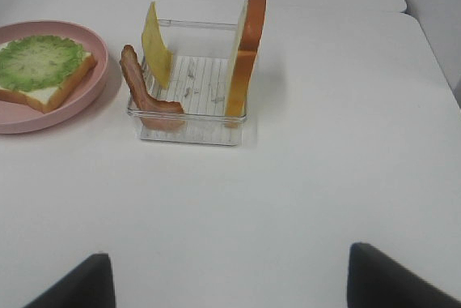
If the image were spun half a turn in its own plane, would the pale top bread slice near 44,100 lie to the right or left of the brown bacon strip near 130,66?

right

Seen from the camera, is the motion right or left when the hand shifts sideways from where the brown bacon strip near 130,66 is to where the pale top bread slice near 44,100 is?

left

